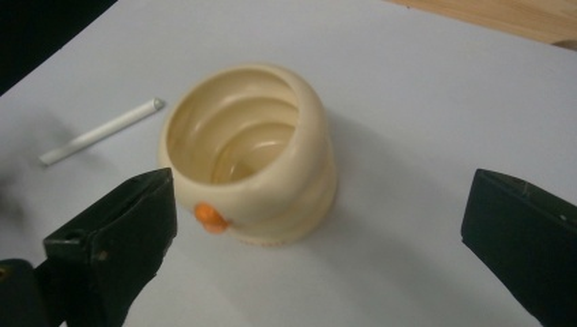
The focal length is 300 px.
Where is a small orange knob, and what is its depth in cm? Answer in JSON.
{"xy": [210, 217], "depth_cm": 14.8}
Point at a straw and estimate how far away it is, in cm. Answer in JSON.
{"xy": [102, 130], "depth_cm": 31.2}
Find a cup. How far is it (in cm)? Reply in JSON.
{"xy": [248, 154], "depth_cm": 23.9}
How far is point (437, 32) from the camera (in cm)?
28.5
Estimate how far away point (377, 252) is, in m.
0.209
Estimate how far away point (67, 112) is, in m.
0.351
